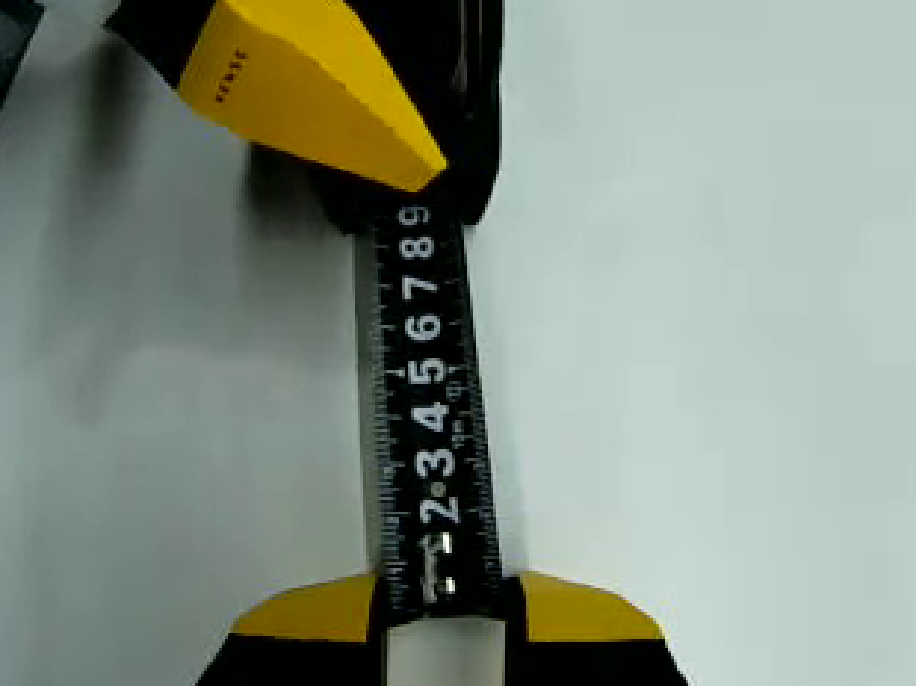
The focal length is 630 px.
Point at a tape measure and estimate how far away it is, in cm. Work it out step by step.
Pixel: (424, 412)
Edges: (365, 419), (483, 405)
Apparent size = √((483 − 365)² + (419 − 405)²) = 119 px
True size ≈ 2.3 cm
Depth = focal length × true size / apparent size = 630 × 2.3 / 119 = 12.2 cm
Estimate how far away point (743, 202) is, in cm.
16.6
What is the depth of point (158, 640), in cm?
12.0
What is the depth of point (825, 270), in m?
0.155
